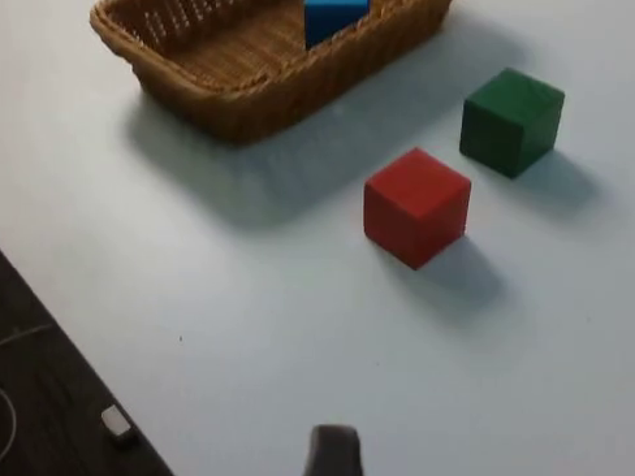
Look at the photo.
Along the viewing direction, how far away is the spot at pixel (298, 323)? In cm, please.
~50.0 cm
Along the viewing direction, how far away is the spot at pixel (134, 307)? In cm, please.
~51.3 cm
Along the viewing direction, how far away is the spot at pixel (254, 303)? In cm, please.
~51.3 cm
Along the viewing direction, how far away is the spot at pixel (350, 319)? In cm, please.
~50.1 cm
Along the viewing direction, how far away is the spot at pixel (243, 52)? In cm, please.
~69.8 cm
